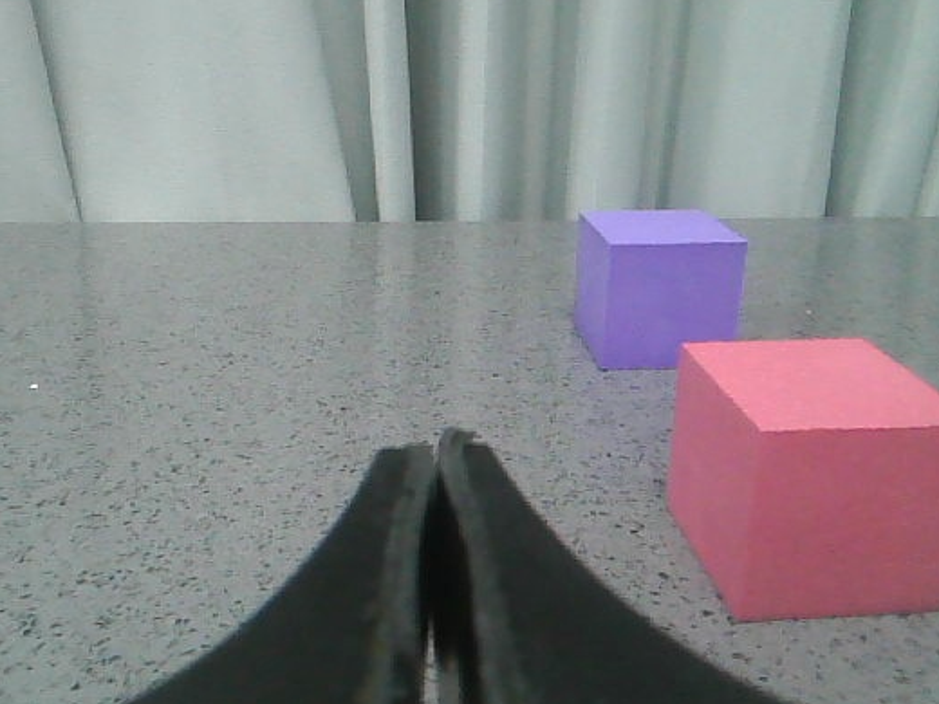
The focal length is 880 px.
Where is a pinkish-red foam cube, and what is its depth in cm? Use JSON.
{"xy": [824, 464], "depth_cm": 23.1}
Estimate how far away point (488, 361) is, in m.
0.412
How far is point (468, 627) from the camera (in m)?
0.081
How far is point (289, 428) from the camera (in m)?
0.349
